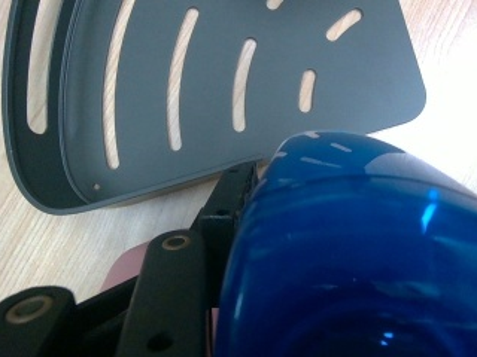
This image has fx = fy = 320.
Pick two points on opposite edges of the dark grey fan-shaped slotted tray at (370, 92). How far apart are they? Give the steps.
Physical size ~ 22.4 cm
Opposite edges: (3, 107), (422, 107)
Size in the image = 422 - 3 = 419 px
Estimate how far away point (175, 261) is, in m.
0.07
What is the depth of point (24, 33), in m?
0.17
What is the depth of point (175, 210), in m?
0.20
